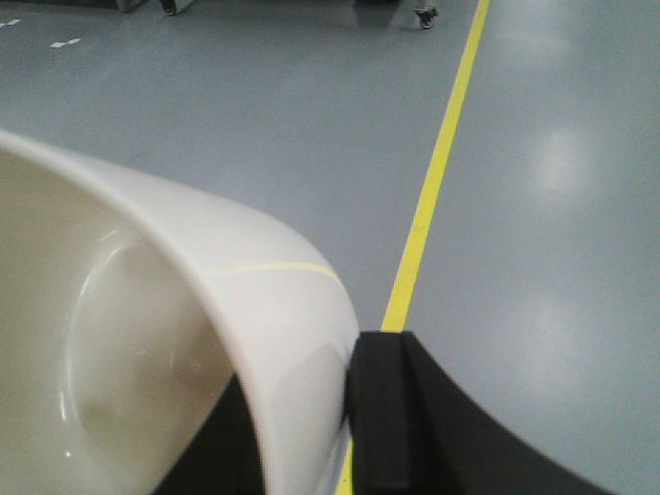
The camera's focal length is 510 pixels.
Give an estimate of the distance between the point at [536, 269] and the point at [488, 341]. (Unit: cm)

Straight-line distance, the point at [536, 269] to the point at [488, 341]: 28cm.

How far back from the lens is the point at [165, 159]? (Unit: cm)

The distance between the camera and the point at [165, 159] comes out to 185cm.

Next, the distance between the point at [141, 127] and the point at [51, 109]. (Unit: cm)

The distance separating the point at [141, 127] and the point at [51, 109] is roughly 47cm.

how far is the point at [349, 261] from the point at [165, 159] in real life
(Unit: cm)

The distance of the point at [165, 159] from the point at [349, 261] is about 84cm.

